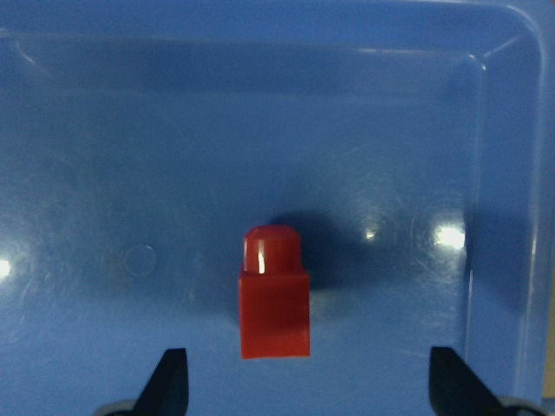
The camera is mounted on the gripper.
Question: What is the distance between the camera and the spot at (5, 225)?
A. 10.9 inches
B. 7.8 inches
Answer: B

Question: Guess how far the spot at (360, 74) is from the lens.
A. 0.8 inches
B. 1.7 inches
C. 7.8 inches
D. 3.6 inches
Answer: C

Question: Looking at this photo, what's the depth of the spot at (183, 201)?
A. 3.7 inches
B. 17.1 inches
C. 7.9 inches
Answer: C

Question: Quick sanity check: the spot at (225, 172) more than 20 inches out from the camera?
A. Yes
B. No
Answer: B

Question: Please tell me the depth of the spot at (290, 344) as seen from the camera.
A. 3.7 inches
B. 7.1 inches
C. 13.4 inches
Answer: B

